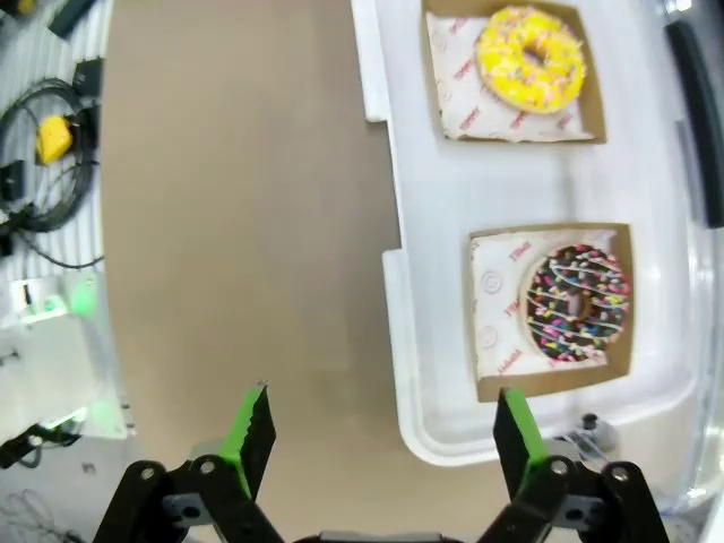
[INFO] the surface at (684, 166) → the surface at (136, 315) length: 52.7 centimetres
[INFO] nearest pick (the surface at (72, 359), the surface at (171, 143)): the surface at (171, 143)
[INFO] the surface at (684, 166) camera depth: 29.1 centimetres
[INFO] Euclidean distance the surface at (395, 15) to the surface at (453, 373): 30.1 centimetres
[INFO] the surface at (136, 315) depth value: 33.2 centimetres
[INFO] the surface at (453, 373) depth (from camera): 32.4 centimetres
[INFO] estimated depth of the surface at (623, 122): 30.3 centimetres
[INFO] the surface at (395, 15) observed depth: 29.1 centimetres
